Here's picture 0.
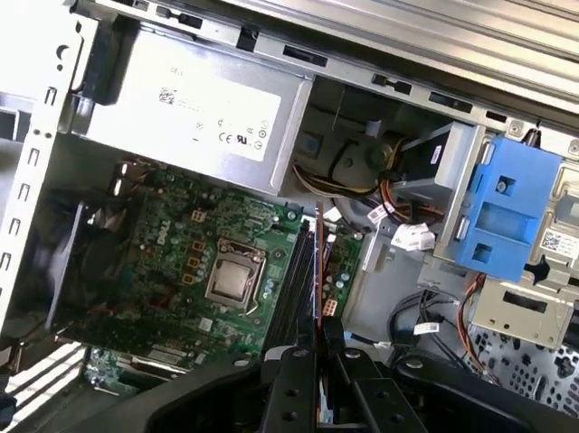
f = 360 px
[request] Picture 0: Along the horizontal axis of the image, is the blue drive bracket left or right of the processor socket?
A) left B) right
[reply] B) right
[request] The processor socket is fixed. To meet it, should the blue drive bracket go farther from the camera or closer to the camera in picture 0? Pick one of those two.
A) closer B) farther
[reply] B) farther
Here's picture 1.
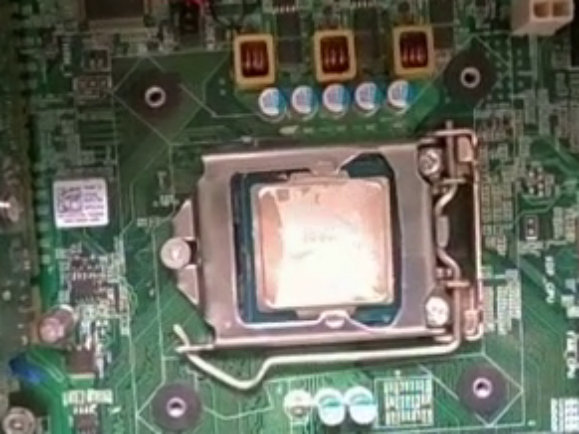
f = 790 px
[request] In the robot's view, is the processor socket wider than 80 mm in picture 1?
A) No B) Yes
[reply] A) No
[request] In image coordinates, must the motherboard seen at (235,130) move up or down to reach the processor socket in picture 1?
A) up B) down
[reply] B) down
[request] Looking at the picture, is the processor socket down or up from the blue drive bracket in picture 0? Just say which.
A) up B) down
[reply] B) down
